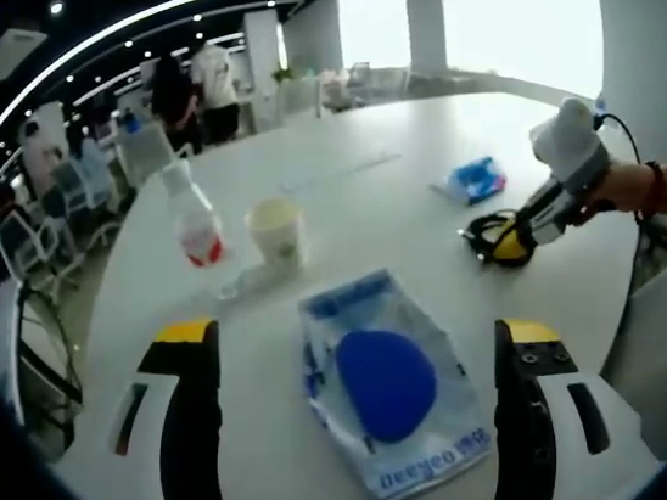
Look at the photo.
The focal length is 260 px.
Prompt: For my lab report, what is the width of the paper cup (cm)? Just the number.
Response: 5.7

Prompt: Quick one: depth of the paper cup (cm)? Just the number.
Response: 30.9

